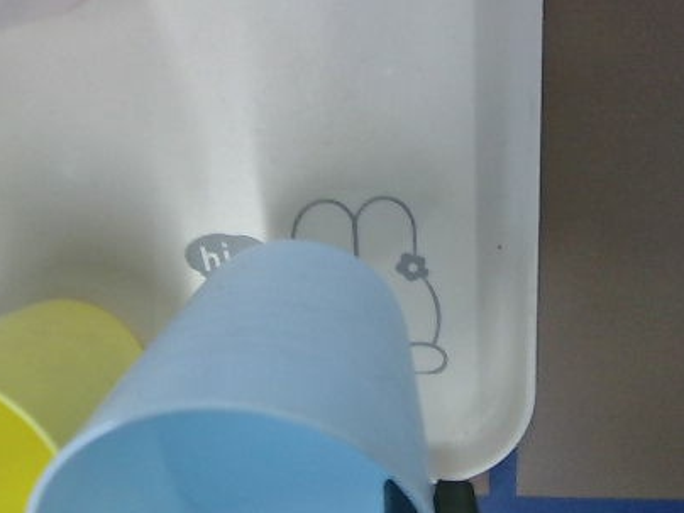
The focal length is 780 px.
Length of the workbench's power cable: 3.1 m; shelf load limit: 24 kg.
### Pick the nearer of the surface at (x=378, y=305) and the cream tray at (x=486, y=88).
The surface at (x=378, y=305).

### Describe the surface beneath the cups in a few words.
A pale tray with a cartoon print

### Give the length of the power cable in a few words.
3.1 m

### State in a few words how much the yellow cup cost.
Can't tell from the photo

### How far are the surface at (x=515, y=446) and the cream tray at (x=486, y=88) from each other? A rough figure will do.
5 inches.

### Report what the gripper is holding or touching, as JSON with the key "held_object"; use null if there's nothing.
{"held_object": "light blue cup"}

